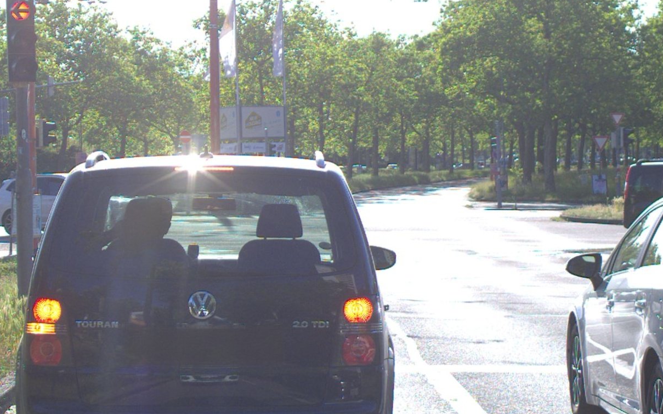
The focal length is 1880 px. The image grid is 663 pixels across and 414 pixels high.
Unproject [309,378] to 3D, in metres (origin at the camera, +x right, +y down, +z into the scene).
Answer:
(-0.10, 0.73, 8.03)

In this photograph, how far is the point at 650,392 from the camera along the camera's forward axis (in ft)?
32.1

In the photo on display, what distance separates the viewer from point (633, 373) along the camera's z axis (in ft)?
33.6

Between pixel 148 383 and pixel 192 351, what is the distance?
0.23 m

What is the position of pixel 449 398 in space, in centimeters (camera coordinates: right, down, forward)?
(82, 133, 1312)

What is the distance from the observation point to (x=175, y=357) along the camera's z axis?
8.05 meters

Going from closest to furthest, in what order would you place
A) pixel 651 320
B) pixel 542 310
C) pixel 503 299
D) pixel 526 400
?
pixel 651 320 → pixel 526 400 → pixel 542 310 → pixel 503 299

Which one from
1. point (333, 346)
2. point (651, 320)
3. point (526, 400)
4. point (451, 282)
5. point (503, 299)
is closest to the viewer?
point (333, 346)

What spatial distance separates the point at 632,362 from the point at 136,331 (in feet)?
10.8

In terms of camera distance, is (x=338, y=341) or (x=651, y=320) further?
(x=651, y=320)

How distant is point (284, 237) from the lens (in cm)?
808

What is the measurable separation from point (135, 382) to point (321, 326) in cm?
83

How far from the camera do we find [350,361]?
8.02 m

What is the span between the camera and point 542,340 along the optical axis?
18.0 metres

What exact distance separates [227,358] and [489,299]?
16.7 m

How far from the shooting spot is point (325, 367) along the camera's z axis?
8.02 metres

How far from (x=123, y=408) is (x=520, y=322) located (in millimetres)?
12593

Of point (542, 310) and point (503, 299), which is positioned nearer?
point (542, 310)

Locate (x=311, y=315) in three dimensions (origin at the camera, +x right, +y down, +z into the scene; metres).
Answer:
(-0.09, 0.46, 8.02)

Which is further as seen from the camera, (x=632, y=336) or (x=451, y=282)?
(x=451, y=282)

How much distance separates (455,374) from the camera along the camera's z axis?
14.7m

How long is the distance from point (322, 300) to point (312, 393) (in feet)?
1.30

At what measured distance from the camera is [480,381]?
1419 cm
